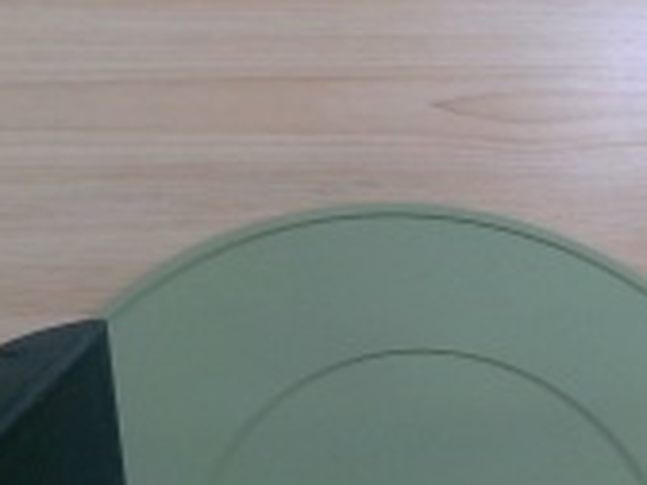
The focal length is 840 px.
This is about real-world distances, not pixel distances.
From pixel (190, 109) to pixel (598, 221) it is 10.1 cm.
Looking through the camera, pixel (598, 221) is about 19.4 cm away.
Of pixel (371, 255) and pixel (587, 155), nearest the camera position is pixel (371, 255).
Along the camera's viewing axis, pixel (190, 109) is 20.6 cm out.
The distance between the lens and pixel (78, 128) is 20.0 cm.
Pixel (171, 240) sits 18.3 cm from the camera.
Pixel (271, 144) lies at roughly 20.1 cm from the camera.
